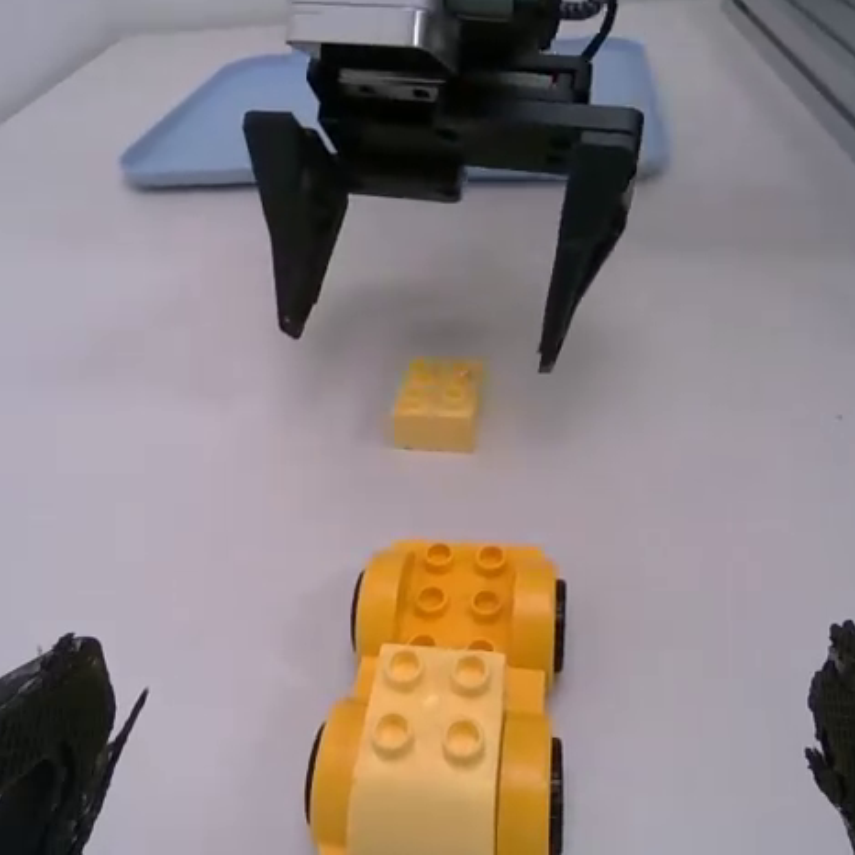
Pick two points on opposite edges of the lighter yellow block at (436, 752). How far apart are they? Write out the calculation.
Real size ≈ 3.1 cm
Endpoints: (360, 748), (497, 756)
Size in pixels = √((497 − 360)² + (756 − 748)²) = 137 px
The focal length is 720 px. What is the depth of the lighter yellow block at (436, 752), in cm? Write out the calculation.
Distance = focal length × real size ÷ size in pixels = 720 × 3.1 ÷ 137 = 16.3 cm
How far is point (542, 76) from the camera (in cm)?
24.1
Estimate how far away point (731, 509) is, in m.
0.253
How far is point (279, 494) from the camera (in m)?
0.273
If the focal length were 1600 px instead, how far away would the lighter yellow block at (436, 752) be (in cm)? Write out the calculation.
Distance = focal length × real size ÷ size in pixels = 1600 × 3.1 ÷ 137 = 36.2 cm
